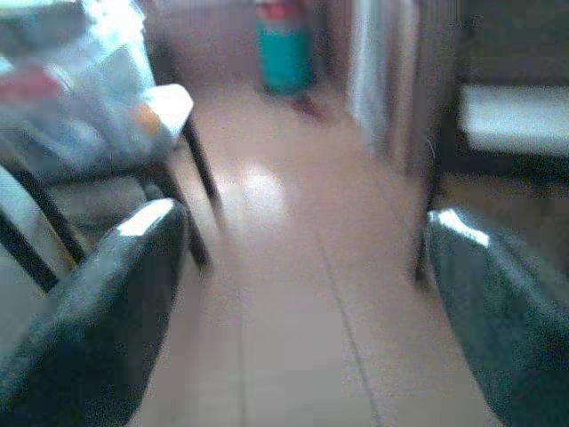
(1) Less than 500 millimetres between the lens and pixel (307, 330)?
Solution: no
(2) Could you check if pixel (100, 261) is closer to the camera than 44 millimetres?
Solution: no
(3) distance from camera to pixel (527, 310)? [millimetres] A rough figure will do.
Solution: 62 millimetres
